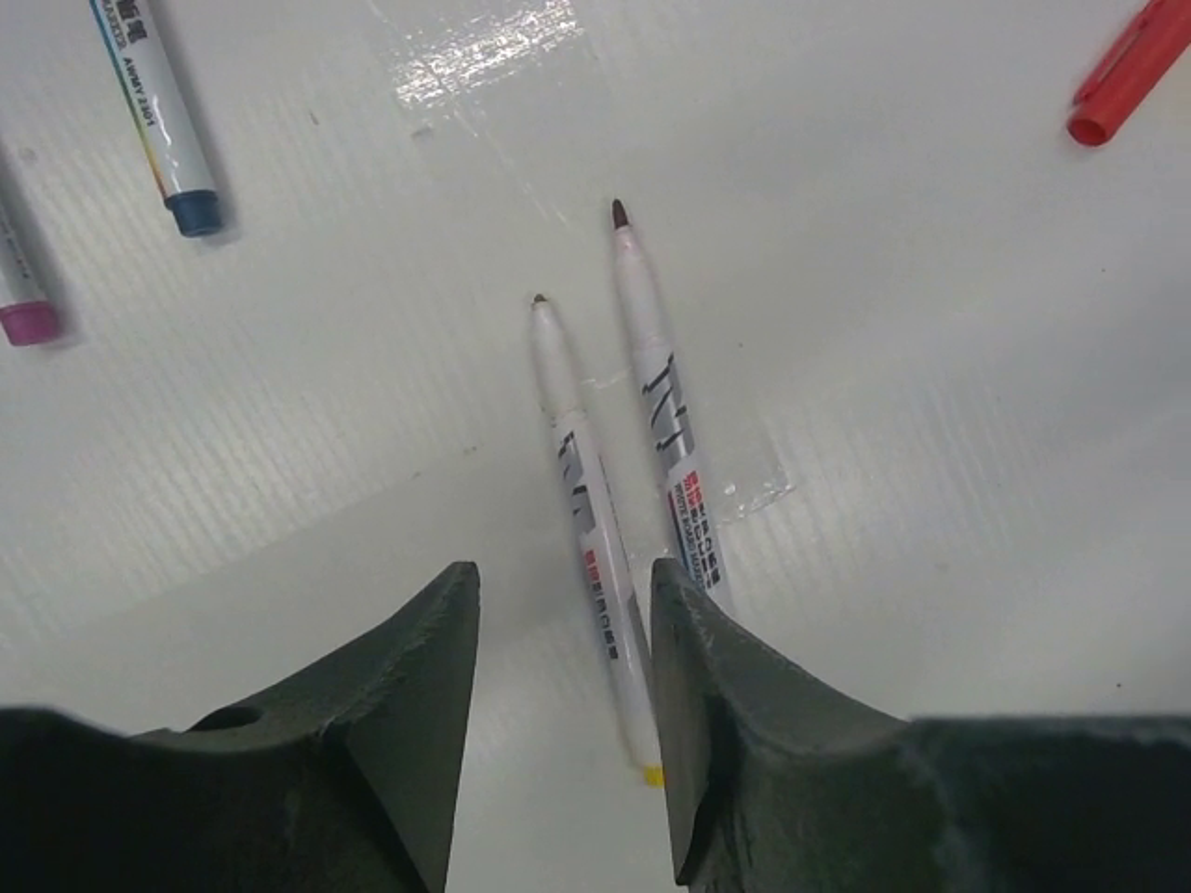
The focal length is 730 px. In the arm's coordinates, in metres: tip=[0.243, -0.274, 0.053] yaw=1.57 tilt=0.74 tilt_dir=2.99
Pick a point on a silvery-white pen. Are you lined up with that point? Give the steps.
Silvery-white pen: pixel (602, 549)
Spot straight below the gripper: (551, 536)
Gap right in the image ~ 0.012 m
Gap up in the image ~ -0.002 m
Image right, in the arm's axes = (cos(yaw), sin(yaw)) = (cos(1.57), sin(1.57)) = (0.001, 1.000)
Image up, in the arm's axes = (-sin(yaw), cos(yaw)) = (-1.000, 0.001)
Move = gap right * image right + gap up * image up = 0.012 * (0.001, 1.000) + (-0.002) * (-1.000, 0.001) = (0.002, 0.012) m
Target = tip + move = (0.243, -0.274) + (0.002, 0.012) = (0.245, -0.262) m
Length of the move = sqrt(0.002**2 + 0.012**2) = 0.012 m
Lined up (within 0.02 m)? 0.012 < 0.02, so yes
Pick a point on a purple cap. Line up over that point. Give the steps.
Purple cap: pixel (30, 324)
Spot straight below the gripper: (551, 536)
Gap right in the image ~ -0.113 m
Gap up in the image ~ 0.052 m
Image right, in the arm's axes = (cos(yaw), sin(yaw)) = (cos(1.57), sin(1.57)) = (0.001, 1.000)
Image up, in the arm's axes = (-sin(yaw), cos(yaw)) = (-1.000, 0.001)
Move = gap right * image right + gap up * image up = -0.113 * (0.001, 1.000) + 0.052 * (-1.000, 0.001) = (-0.052, -0.113) m
Target = tip + move = (0.243, -0.274) + (-0.052, -0.113) = (0.191, -0.387) m
Length of the move = sqrt((-0.052)**2 + (-0.113)**2) = 0.124 m
Lined up already (within 0.02 m)? 0.124 >= 0.02, so no
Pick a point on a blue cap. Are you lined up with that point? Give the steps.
Blue cap: pixel (196, 209)
Spot straight below the gripper: (551, 536)
Gap right in the image ~ -0.078 m
Gap up in the image ~ 0.077 m
Image right, in the arm's axes = (cos(yaw), sin(yaw)) = (cos(1.57), sin(1.57)) = (0.001, 1.000)
Image up, in the arm's axes = (-sin(yaw), cos(yaw)) = (-1.000, 0.001)
Move = gap right * image right + gap up * image up = -0.078 * (0.001, 1.000) + 0.077 * (-1.000, 0.001) = (-0.077, -0.078) m
Target = tip + move = (0.243, -0.274) + (-0.077, -0.078) = (0.166, -0.352) m
Length of the move = sqrt((-0.077)**2 + (-0.078)**2) = 0.110 m
Lined up (within 0.02 m)? 0.110 >= 0.02, so no
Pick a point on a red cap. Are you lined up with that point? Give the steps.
Red cap: pixel (1156, 38)
Spot straight below the gripper: (551, 536)
Gap right in the image ~ 0.153 m
Gap up in the image ~ 0.126 m
Image right, in the arm's axes = (cos(yaw), sin(yaw)) = (cos(1.57), sin(1.57)) = (0.001, 1.000)
Image up, in the arm's axes = (-sin(yaw), cos(yaw)) = (-1.000, 0.001)
Move = gap right * image right + gap up * image up = 0.153 * (0.001, 1.000) + 0.126 * (-1.000, 0.001) = (-0.126, 0.153) m
Target = tip + move = (0.243, -0.274) + (-0.126, 0.153) = (0.117, -0.121) m
Length of the move = sqrt((-0.126)**2 + 0.153**2) = 0.198 m
Lined up (within 0.02 m)? 0.198 >= 0.02, so no
